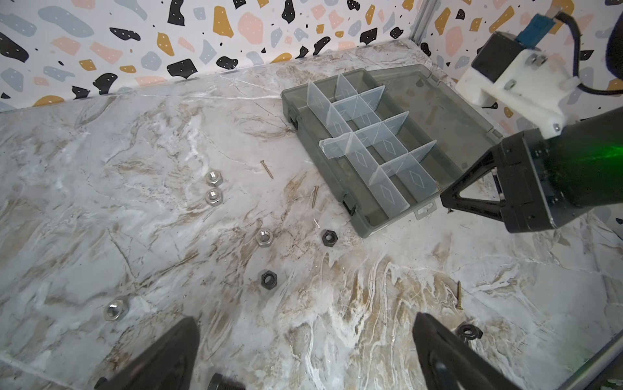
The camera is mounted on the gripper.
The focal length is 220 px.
Q: Camera distance of the surface at 533,43? No need to be exact.
A: 7 in
Q: If I'm looking through this camera, how far away is the winged nut at pixel 468,331? No need to be exact.
A: 11 in
Q: Depth reading at the surface at 337,28? No need to be exact.
A: 22 in
Q: Does the surface at 340,21 sit beyond the 10 in mark from the camera?
A: Yes
Q: what is distance of the surface at 536,221 to the camera
No need to be exact.
A: 6 in
Q: quick check: the surface at 189,278 or the surface at 256,41 closer to cam?
A: The surface at 189,278
